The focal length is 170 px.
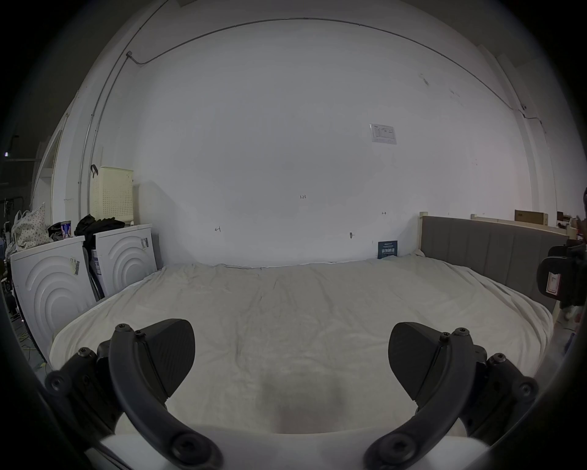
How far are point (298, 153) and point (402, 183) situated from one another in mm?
843

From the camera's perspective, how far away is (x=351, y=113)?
1089 millimetres

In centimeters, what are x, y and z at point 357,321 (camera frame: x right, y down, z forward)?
(20.5, 27.5, 49.5)

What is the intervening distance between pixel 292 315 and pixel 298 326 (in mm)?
64

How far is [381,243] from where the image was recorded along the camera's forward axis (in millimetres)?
1221

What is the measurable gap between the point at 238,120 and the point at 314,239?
1084 mm

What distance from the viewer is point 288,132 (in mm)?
1122

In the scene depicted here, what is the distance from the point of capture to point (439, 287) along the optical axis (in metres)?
0.58

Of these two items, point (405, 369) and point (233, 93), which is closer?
point (405, 369)

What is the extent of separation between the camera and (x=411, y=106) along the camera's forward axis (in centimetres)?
105.0

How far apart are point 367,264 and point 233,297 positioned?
825 mm

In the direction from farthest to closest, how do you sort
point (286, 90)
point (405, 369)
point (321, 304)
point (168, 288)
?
1. point (286, 90)
2. point (168, 288)
3. point (321, 304)
4. point (405, 369)

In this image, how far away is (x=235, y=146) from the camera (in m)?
1.14

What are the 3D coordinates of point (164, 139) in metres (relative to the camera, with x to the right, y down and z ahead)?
(-1.161, -0.869, 1.117)

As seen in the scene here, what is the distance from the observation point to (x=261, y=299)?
68.7cm

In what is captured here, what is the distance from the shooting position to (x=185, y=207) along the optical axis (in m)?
1.20

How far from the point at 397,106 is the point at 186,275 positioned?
81.75 inches

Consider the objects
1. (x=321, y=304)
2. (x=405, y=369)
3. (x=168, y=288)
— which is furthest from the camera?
(x=168, y=288)

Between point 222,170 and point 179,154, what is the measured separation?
47.1 centimetres

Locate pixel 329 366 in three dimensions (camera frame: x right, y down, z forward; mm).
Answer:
(83, 308, 330)

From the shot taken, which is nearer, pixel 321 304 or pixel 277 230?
pixel 321 304

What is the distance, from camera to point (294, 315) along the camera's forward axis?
560mm

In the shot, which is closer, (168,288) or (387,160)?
(168,288)
